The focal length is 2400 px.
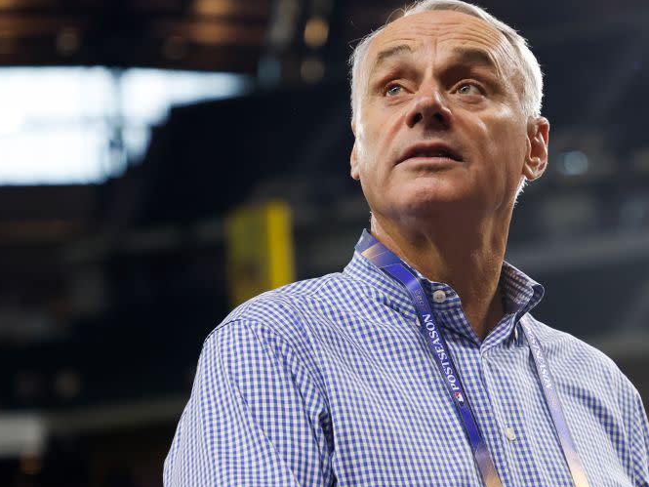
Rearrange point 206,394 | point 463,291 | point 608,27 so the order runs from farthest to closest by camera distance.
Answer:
point 608,27
point 463,291
point 206,394

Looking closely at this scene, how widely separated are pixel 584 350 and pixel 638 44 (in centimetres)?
1570

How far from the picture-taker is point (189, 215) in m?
19.1

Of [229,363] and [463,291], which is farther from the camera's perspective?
[463,291]

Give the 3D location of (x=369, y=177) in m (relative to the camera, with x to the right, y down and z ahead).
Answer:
(0.05, -0.08, 2.79)

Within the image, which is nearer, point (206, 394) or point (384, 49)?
point (206, 394)

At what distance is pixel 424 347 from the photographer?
2.46 meters

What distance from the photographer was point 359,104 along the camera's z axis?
294cm

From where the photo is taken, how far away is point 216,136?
18.9 metres

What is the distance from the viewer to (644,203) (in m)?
18.4

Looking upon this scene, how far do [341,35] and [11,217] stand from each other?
2930 millimetres

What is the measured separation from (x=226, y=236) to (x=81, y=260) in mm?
1174

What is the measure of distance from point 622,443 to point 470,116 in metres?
0.43

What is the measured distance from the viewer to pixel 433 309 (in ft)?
8.34

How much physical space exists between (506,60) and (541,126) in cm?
26

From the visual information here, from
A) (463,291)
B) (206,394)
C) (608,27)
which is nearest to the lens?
(206,394)

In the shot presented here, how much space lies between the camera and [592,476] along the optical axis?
2.57 m

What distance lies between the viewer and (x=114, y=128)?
18.9 meters

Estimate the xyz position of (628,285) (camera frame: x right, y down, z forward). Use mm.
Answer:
(2314, 319, 18252)

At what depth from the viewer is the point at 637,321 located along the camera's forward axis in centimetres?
1822

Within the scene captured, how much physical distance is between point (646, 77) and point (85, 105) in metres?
4.37

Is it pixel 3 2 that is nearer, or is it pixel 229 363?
pixel 229 363

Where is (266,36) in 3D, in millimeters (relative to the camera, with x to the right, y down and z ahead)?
(-463, -1663, 19299)
